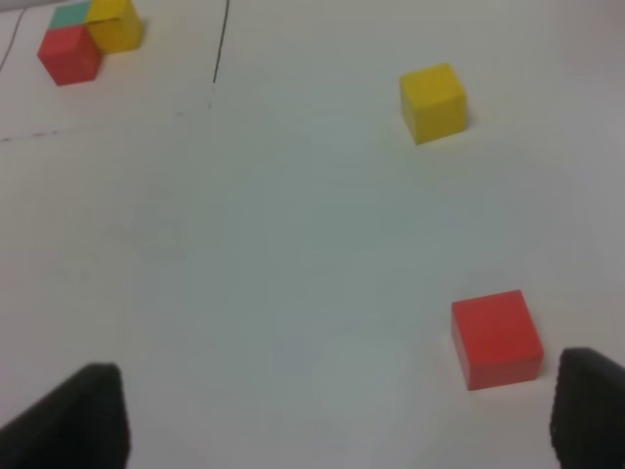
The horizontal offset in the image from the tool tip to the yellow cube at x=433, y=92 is 9.0 centimeters right.
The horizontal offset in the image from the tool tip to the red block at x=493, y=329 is 9.6 centimeters right.
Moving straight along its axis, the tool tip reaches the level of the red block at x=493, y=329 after 16.6 centimeters.
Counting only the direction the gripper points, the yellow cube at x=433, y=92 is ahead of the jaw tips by 32.2 centimeters.
